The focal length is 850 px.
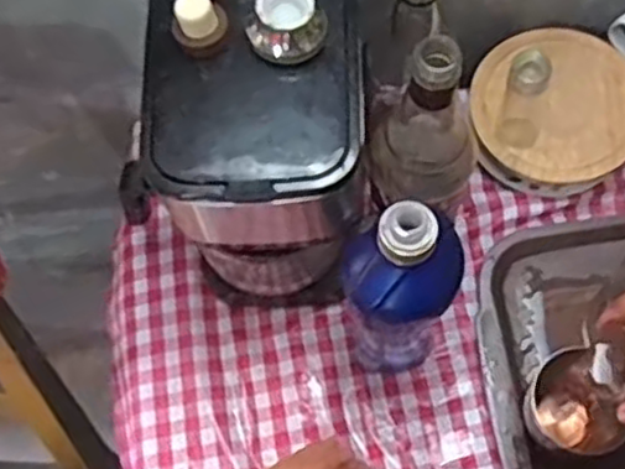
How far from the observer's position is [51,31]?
0.698 m

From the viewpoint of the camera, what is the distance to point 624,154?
2.324ft

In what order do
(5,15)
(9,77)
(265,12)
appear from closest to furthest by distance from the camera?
(265,12) < (5,15) < (9,77)

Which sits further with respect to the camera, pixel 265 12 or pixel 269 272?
pixel 269 272

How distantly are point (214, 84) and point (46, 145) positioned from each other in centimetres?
37.7

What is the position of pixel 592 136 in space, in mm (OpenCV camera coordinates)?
(245, -85, 721)

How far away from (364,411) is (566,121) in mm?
305

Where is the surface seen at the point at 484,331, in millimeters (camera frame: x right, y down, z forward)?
(146, 81, 707)

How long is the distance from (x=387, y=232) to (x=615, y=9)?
16.31 inches

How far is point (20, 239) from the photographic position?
1027mm

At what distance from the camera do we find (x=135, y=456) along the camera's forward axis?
71.5 cm

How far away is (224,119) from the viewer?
524 millimetres

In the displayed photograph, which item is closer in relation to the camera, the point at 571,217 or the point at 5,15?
the point at 5,15

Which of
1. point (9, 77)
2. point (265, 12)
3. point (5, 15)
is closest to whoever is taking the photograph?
point (265, 12)

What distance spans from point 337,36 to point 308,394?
1.012 ft

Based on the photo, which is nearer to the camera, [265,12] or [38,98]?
[265,12]

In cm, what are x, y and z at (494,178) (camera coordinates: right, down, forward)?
(16.5, -5.0, 75.0)

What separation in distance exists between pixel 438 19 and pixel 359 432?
333mm

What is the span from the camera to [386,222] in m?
0.503

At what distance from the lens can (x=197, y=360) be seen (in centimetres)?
71.8

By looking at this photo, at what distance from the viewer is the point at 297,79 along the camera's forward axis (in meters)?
0.529

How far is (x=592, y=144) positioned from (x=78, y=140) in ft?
1.602

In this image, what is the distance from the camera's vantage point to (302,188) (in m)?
0.511
